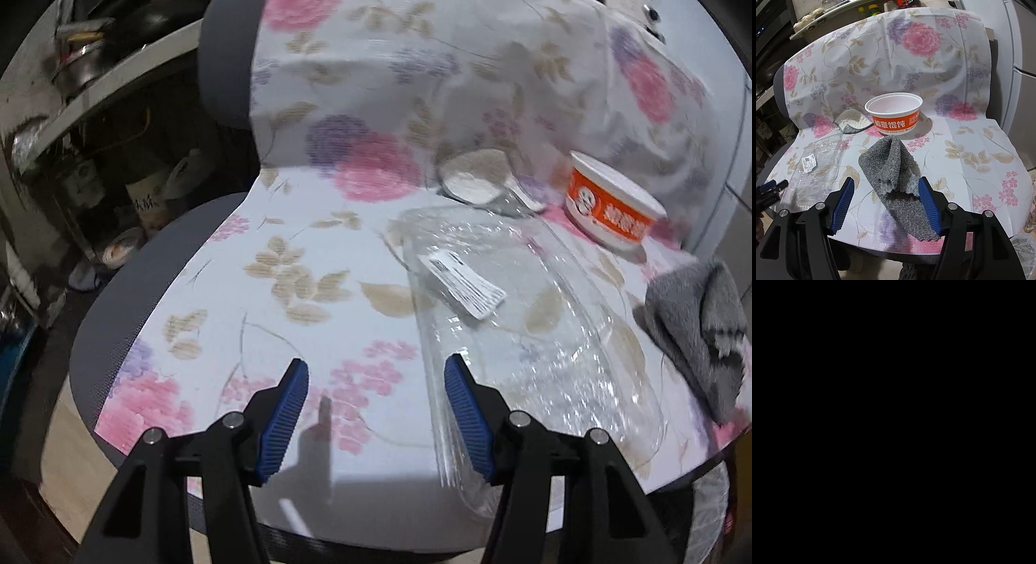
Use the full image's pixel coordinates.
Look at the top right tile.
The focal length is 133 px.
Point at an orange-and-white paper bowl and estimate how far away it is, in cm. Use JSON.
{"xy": [894, 115], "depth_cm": 27.6}
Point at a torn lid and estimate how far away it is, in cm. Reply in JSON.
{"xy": [851, 122], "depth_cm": 44.4}
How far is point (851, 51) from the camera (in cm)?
30.4
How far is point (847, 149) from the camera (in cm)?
33.1
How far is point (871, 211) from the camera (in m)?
0.20
